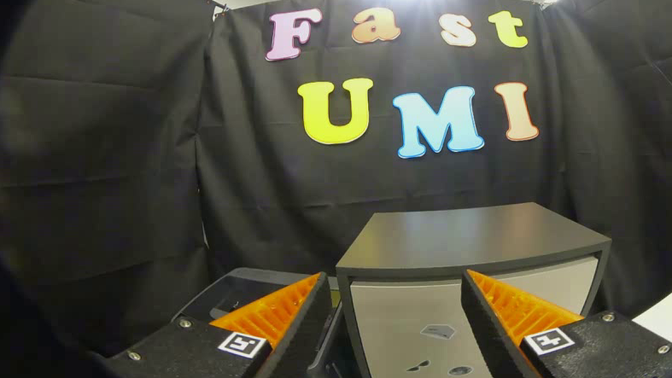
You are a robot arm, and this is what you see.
The actual distance between the dark grey container near (x=236, y=289) and the dark flat lid near (x=473, y=239) is close to 60.5cm.
The camera sees the dark grey container near (x=236, y=289) at a depth of 67.4cm.
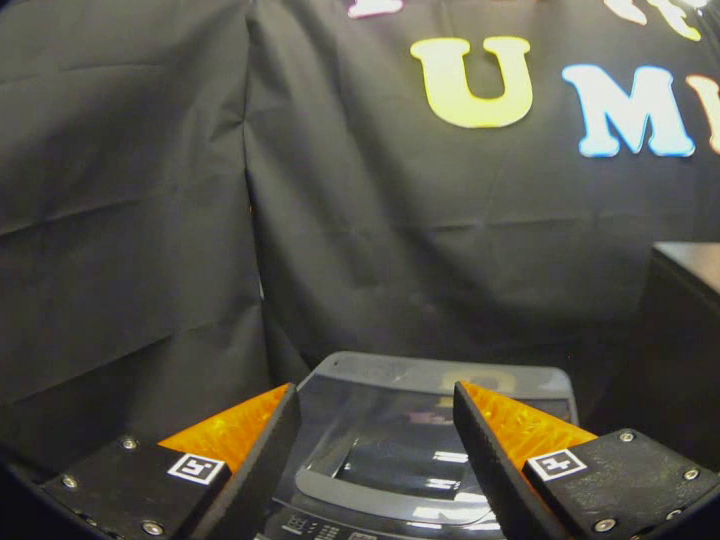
The actual distance between pixel (x=160, y=117) and the black cloth wall near (x=133, y=179) is close to 18.3cm.
The camera sees pixel (x=175, y=129) at a depth of 61.0cm.
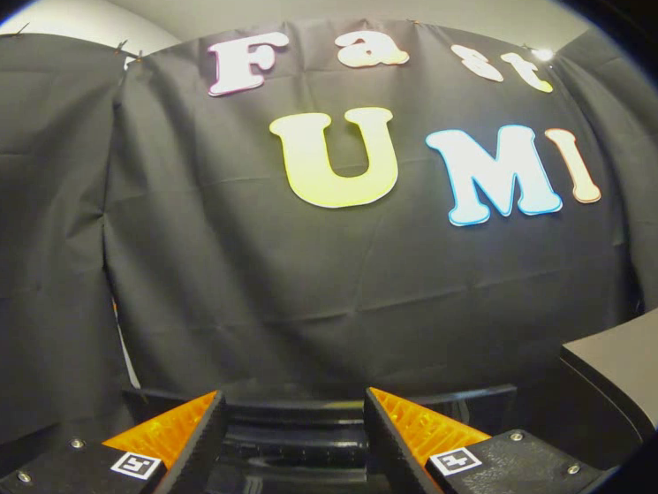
The actual distance between pixel (x=139, y=219) and pixel (x=368, y=167) is close to 58.4cm.
The camera sees pixel (x=139, y=219) at a depth of 58.5cm.
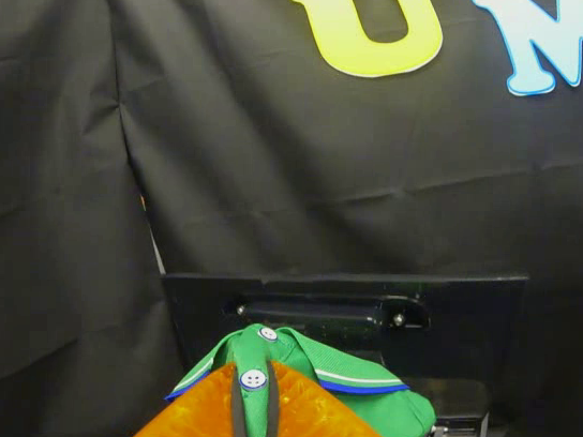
The actual distance between pixel (x=39, y=334) and pixel (x=458, y=134) is close to 99.3cm.
The camera sees pixel (x=483, y=78) at a depth of 60.5cm.
